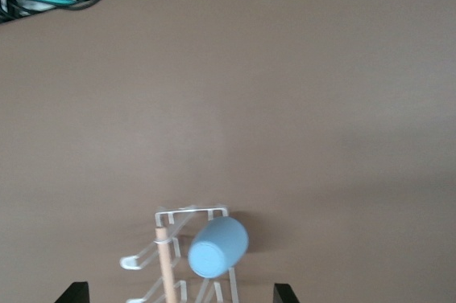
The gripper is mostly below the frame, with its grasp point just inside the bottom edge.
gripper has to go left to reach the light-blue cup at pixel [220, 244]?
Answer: No
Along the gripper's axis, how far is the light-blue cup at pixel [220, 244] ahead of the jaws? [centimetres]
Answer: 25.8 centimetres
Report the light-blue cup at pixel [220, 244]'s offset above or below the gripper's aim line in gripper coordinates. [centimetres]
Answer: 4.3 centimetres down
